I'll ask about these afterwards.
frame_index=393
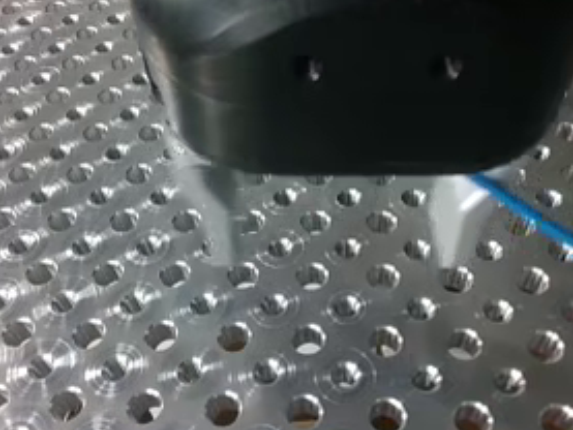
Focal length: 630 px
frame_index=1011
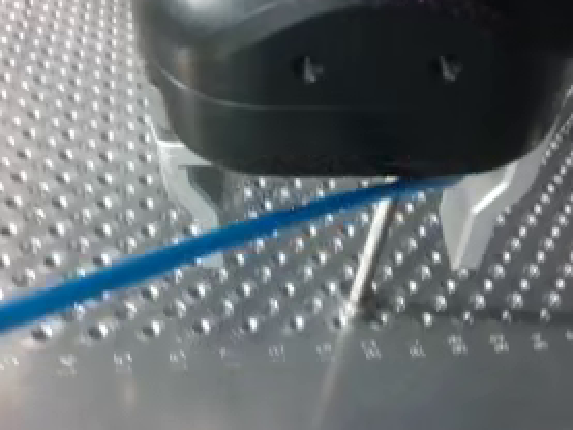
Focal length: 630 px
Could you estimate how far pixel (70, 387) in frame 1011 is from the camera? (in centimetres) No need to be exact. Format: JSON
{"value_cm": 23}
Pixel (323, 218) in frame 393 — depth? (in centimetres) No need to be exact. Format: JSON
{"value_cm": 19}
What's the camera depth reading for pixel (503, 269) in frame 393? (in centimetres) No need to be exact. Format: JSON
{"value_cm": 18}
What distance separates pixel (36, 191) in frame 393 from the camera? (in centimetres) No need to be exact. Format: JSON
{"value_cm": 21}
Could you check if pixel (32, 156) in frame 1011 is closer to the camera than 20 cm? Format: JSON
{"value": false}
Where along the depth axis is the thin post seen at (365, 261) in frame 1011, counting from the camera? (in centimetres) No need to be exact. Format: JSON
{"value_cm": 26}
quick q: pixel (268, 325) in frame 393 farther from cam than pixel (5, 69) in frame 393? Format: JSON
{"value": false}
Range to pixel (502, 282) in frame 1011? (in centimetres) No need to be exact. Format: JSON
{"value_cm": 31}
